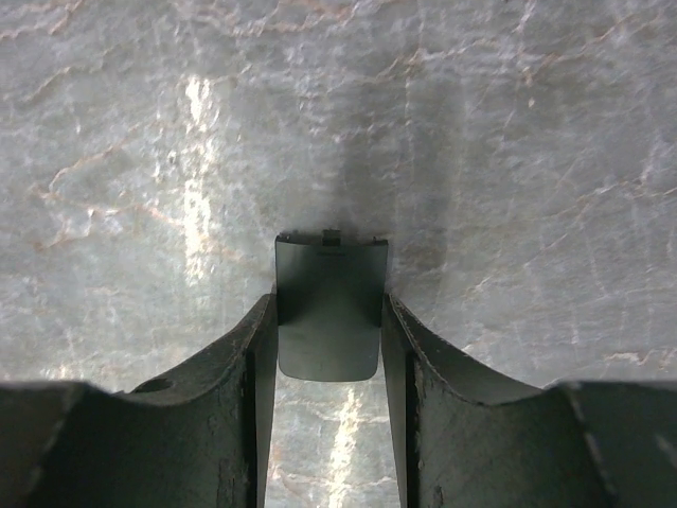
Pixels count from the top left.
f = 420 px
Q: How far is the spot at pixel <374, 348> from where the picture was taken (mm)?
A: Around 154 millimetres.
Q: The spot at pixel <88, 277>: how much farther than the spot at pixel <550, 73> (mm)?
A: Around 31 millimetres.
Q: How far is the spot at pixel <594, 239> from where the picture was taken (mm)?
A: Around 140 millimetres.
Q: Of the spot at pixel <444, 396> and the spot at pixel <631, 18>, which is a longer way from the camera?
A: The spot at pixel <631, 18>.
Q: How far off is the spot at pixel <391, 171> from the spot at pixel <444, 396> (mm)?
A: Around 84 millimetres.
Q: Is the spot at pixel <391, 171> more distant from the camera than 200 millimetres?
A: No.
